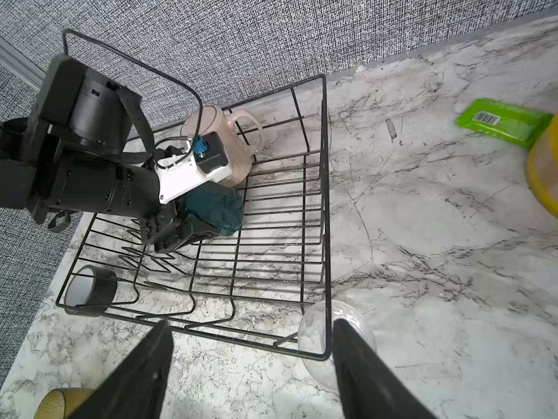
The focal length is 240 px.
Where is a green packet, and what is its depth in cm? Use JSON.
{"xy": [514, 123], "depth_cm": 30.2}
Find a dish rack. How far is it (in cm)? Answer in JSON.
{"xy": [232, 289], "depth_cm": 36.4}
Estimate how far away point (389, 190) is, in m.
0.349
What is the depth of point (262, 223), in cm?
42.2
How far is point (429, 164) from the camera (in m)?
0.339
